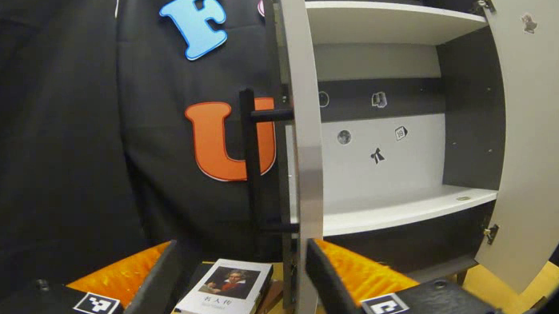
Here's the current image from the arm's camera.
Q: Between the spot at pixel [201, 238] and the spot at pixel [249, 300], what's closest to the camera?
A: the spot at pixel [249, 300]
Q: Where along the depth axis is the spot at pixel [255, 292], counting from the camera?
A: 57.7 cm
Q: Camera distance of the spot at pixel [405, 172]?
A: 69.6 cm
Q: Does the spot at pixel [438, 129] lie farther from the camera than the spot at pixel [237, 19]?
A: nope
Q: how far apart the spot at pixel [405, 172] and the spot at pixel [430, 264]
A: 31.7 cm
